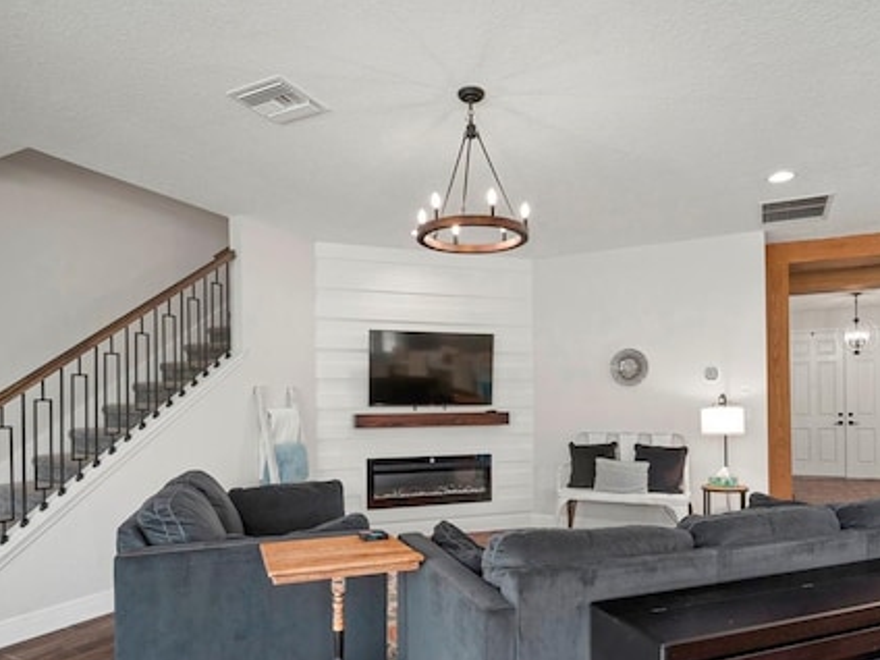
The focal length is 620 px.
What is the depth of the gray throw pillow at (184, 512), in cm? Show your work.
Edge pixels: (131, 519), (216, 512)
Actual span ≈ 35.2 cm
Span in pixels = √((216 - 131)² + (519 - 512)²) = 85 px
Distance = focal length · actual span / span in pixels = 620 · 35.2 / 85 = 256.8 cm
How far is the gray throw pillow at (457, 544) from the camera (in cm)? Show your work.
Edge pixels: (433, 527), (482, 562)
Actual span ≈ 22.5 cm
Span in pixels = √((482 - 433)² + (562 - 527)²) = 60 px
Distance = focal length · actual span / span in pixels = 620 · 22.5 / 60 = 232.5 cm
